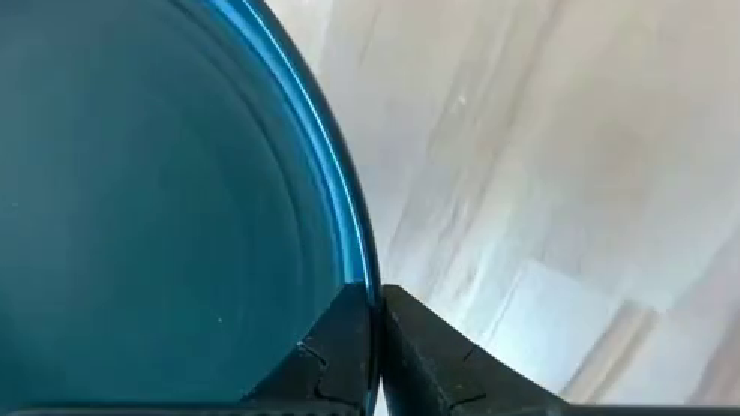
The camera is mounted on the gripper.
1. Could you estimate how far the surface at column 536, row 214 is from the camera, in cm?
16.0
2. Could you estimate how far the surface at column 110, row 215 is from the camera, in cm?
13.3
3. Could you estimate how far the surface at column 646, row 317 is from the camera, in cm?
15.7
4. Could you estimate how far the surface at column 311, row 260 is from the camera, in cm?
12.1
